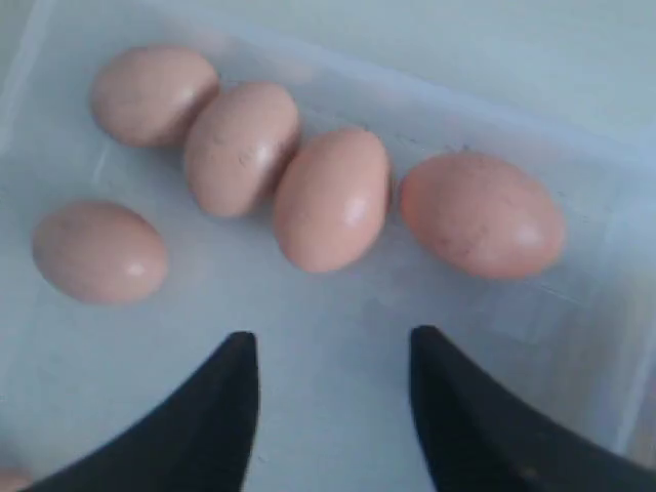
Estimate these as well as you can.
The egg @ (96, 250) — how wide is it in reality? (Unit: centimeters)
Approx. 5.5 centimeters.
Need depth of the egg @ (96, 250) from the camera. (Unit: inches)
Approx. 8.1 inches.
